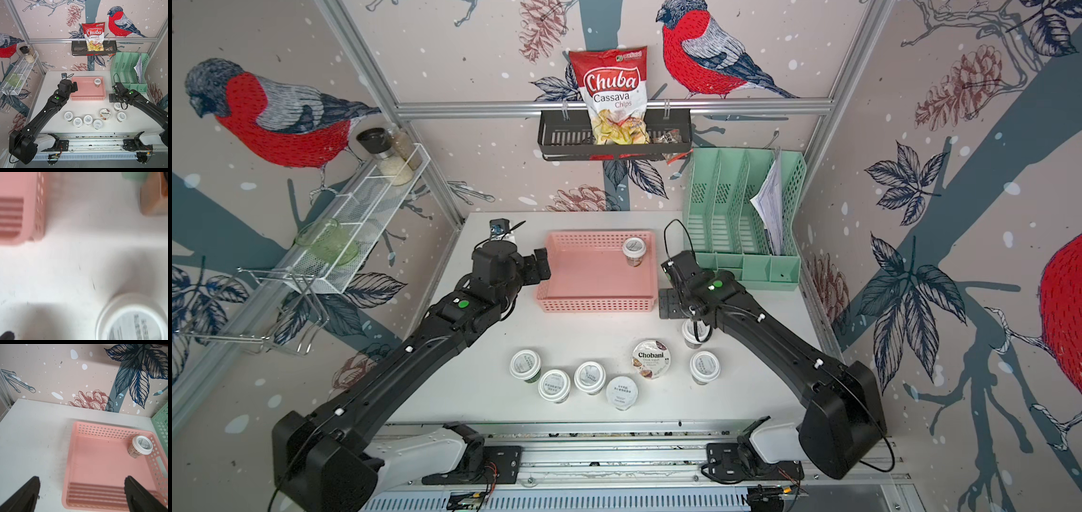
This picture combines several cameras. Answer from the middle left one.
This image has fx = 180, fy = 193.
The range from the camera to the table cup located at (134,337) is 17.4 cm.
Comparing the spot at pixel (148,259) with the spot at pixel (111,317), the object at greater depth is the spot at pixel (148,259).
The distance between the lens and the spot at pixel (13,185) is 25.3 cm.
The spot at pixel (127,309) appears at a camera distance of 16.8 cm.
